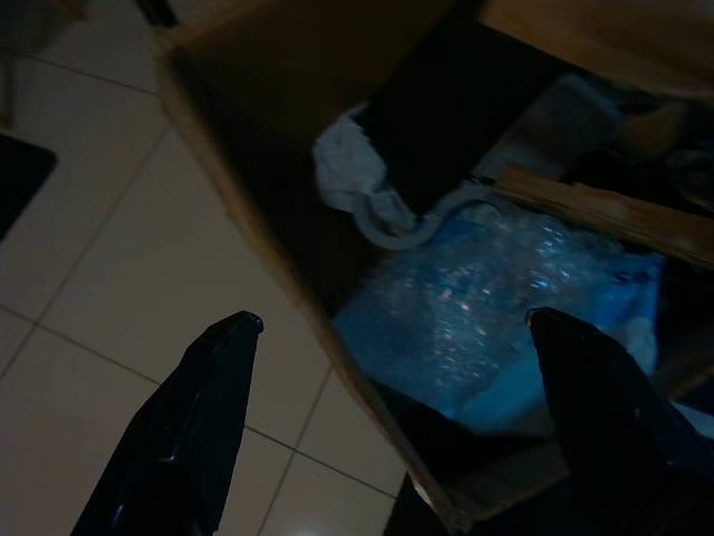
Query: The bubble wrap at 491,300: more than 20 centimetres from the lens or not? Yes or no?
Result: yes
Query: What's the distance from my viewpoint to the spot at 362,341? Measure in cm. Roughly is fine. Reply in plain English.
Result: It's 28 centimetres away.
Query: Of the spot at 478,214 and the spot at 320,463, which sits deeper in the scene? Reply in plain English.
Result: That would be the spot at 320,463.
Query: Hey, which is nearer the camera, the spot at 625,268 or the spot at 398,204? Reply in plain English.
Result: The spot at 625,268 is closer.
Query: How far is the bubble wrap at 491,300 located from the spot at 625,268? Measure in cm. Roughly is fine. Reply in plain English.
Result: Just about 8 centimetres.
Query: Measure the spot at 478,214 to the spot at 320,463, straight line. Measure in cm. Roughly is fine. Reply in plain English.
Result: I'd say 61 centimetres.
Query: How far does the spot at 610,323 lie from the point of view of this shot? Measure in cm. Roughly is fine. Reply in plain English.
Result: Its depth is about 27 centimetres.
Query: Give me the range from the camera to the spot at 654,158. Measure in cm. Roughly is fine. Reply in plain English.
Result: It's roughly 27 centimetres from the lens.
